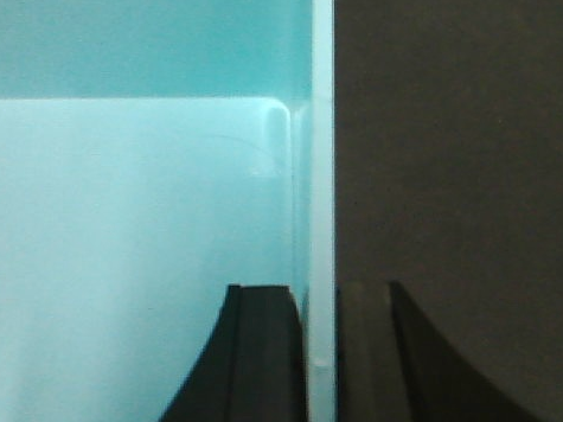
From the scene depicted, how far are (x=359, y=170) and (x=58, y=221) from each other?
0.406 meters

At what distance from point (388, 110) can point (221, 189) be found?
43.9 centimetres

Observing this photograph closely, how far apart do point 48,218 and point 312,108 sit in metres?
0.131

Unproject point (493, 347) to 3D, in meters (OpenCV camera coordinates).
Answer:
(0.172, 0.111, 0.480)

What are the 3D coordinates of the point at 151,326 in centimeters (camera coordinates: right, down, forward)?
(-4.6, 4.1, 21.8)

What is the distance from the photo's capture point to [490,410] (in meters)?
0.075

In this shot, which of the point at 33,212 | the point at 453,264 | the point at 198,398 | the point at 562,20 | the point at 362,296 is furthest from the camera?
the point at 562,20

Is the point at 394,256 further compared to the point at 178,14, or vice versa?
the point at 394,256

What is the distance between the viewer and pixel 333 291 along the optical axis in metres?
0.106

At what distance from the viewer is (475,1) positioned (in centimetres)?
70.5

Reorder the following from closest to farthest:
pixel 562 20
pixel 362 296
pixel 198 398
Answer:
pixel 198 398 → pixel 362 296 → pixel 562 20

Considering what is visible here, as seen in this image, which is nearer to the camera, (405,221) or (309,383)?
(309,383)

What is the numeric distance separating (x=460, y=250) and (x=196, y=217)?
36.8 cm

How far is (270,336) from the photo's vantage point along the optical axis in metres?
0.098

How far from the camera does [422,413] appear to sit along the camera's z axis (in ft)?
0.252

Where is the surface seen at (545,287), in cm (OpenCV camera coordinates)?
(22.7, 6.5, 50.3)

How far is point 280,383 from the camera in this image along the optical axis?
0.088m

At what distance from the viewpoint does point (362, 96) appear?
0.638 meters

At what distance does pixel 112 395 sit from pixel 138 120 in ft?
0.336

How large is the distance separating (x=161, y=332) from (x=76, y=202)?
56 mm

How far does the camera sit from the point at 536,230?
53.3 cm

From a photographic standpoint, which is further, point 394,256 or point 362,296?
point 394,256

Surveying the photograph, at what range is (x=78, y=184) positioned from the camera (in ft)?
0.714
